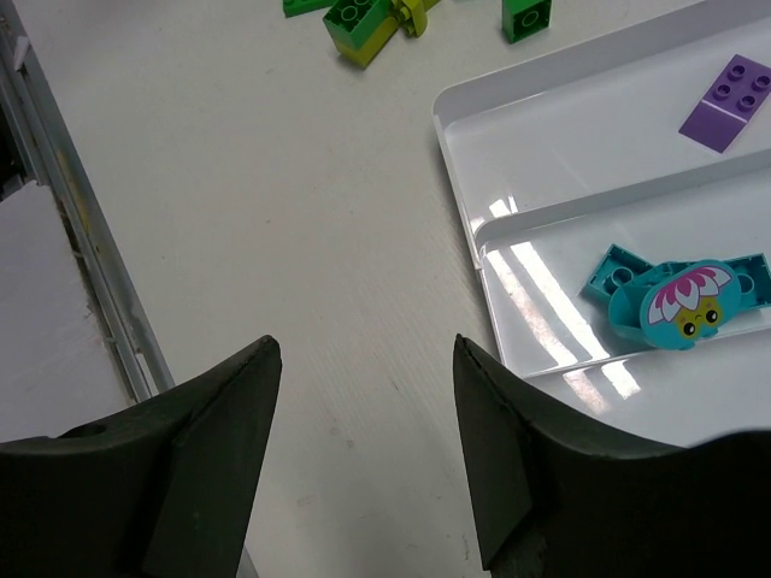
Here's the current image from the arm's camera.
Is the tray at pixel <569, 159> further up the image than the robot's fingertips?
Yes
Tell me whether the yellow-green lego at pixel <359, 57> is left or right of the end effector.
left
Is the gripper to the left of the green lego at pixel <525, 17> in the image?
Yes
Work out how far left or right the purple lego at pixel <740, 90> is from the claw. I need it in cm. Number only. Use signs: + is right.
+23.6
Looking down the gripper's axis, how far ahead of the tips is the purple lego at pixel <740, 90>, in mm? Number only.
217
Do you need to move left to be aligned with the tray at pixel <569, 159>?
No
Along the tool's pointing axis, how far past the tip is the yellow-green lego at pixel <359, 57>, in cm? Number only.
31.4
